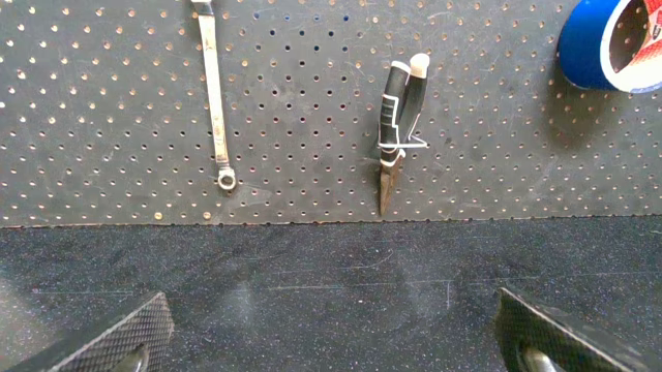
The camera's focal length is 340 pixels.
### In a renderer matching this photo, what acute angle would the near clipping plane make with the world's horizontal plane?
59 deg

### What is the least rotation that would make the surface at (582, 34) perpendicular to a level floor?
5 deg

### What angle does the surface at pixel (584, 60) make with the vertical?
25 deg

